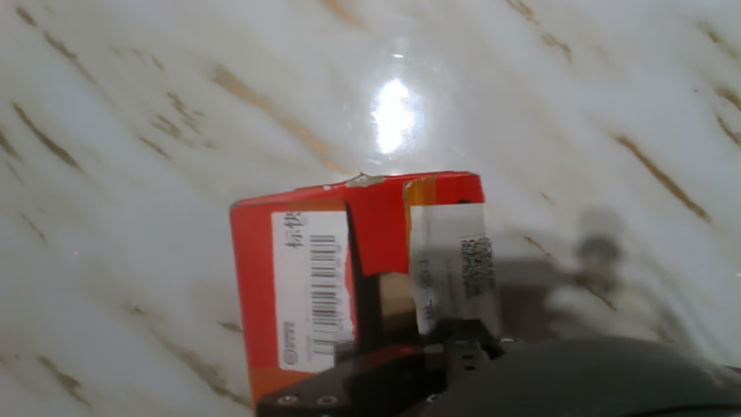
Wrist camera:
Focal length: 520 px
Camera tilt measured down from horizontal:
85°
